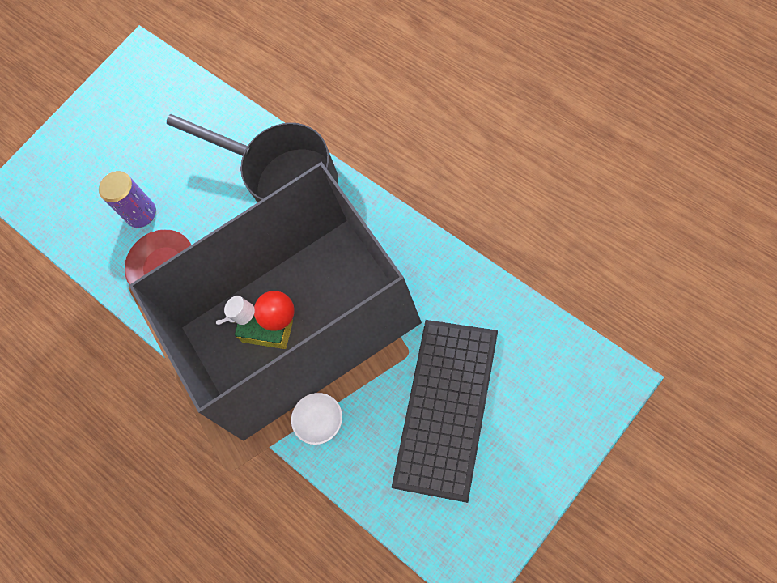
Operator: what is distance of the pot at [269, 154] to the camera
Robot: Roughly 173 cm
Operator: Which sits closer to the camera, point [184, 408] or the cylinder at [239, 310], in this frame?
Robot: The cylinder at [239, 310]
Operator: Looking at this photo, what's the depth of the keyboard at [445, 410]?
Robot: Roughly 150 cm
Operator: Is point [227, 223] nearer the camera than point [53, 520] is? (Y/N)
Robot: Y
